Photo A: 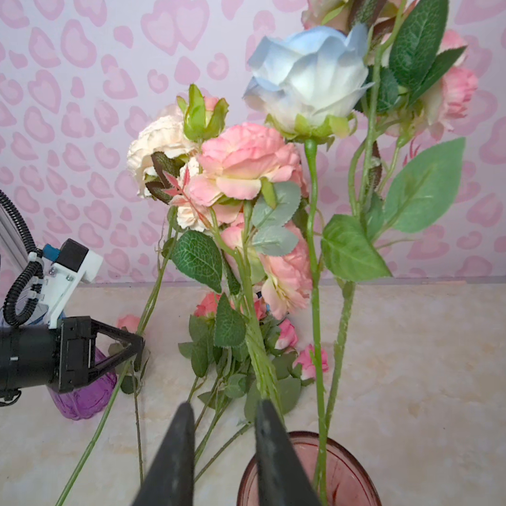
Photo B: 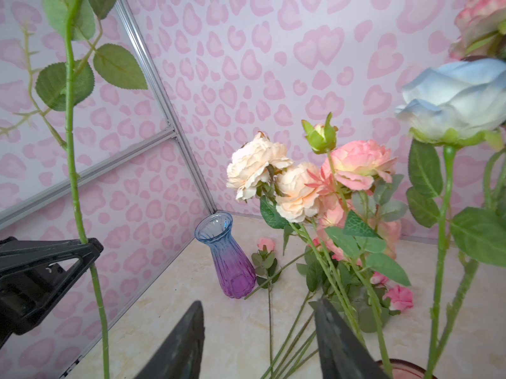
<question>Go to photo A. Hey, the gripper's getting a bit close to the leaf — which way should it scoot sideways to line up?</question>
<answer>right</answer>
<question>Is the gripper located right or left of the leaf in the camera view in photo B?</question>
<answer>right</answer>
